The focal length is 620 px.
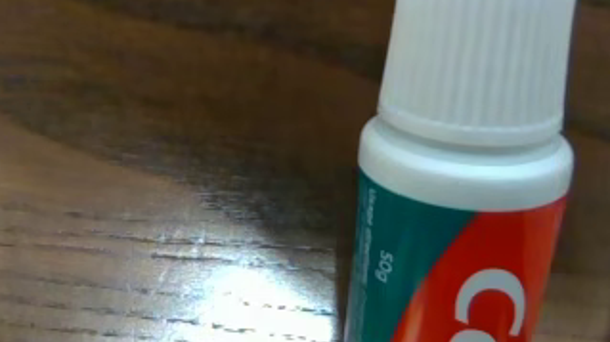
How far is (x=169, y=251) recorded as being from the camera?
8.3 centimetres

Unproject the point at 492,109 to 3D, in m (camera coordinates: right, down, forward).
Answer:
(0.017, -0.006, 0.059)

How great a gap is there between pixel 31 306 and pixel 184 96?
0.126 feet

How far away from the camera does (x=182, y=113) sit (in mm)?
76

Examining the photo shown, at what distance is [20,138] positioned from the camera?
0.251 feet

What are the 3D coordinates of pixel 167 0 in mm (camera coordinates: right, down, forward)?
(-16, -19, 72)

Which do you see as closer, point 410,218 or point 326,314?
point 410,218

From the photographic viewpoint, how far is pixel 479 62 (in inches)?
2.29

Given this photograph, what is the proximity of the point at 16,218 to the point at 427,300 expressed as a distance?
54mm

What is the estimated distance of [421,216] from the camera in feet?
0.201

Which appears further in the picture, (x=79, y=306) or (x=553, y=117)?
(x=79, y=306)

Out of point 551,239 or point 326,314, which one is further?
point 326,314

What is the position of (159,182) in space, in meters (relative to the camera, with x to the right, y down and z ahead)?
(-0.019, 0.002, 0.079)

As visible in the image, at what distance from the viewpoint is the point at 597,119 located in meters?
0.078

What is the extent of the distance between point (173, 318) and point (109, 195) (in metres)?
0.020

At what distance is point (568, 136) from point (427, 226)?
0.095 ft

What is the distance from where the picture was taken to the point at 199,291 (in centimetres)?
8.5

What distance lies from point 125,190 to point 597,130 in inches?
2.37

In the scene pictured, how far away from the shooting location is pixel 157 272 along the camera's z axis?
0.276 ft

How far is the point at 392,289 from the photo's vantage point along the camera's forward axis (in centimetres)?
6.5
